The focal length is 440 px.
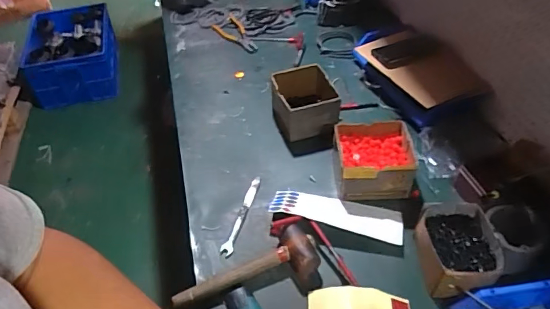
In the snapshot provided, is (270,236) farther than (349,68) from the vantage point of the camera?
No

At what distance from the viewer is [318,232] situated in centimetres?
85.6

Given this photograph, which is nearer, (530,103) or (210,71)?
(530,103)

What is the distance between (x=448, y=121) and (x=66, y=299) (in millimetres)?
1029

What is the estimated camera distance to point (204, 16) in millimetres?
1465

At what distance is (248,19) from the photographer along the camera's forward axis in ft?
4.689

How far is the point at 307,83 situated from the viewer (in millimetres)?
1088

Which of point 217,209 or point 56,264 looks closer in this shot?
point 56,264

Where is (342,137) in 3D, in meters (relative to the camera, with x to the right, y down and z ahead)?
(0.142, -0.036, 0.955)

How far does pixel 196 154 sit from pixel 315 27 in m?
0.618

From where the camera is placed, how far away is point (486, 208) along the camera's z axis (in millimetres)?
850

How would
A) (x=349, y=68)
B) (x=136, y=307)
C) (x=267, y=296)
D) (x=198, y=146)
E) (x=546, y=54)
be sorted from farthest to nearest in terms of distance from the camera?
(x=349, y=68), (x=198, y=146), (x=546, y=54), (x=267, y=296), (x=136, y=307)

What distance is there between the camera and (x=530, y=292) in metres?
0.729

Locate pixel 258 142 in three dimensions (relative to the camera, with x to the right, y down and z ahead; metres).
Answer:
(-0.044, -0.029, 1.071)

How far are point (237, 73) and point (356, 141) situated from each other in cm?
45.7

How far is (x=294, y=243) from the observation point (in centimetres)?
81.6

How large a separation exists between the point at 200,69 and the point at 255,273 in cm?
69.5

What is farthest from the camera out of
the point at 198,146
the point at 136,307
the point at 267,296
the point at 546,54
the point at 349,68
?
the point at 349,68

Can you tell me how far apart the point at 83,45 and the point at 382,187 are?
6.680 feet

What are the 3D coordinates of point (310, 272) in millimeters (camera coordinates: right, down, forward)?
(63, 215, 804)

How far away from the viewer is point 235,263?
0.838 m

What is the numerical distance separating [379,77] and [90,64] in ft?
4.920

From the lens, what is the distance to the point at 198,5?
5.023ft
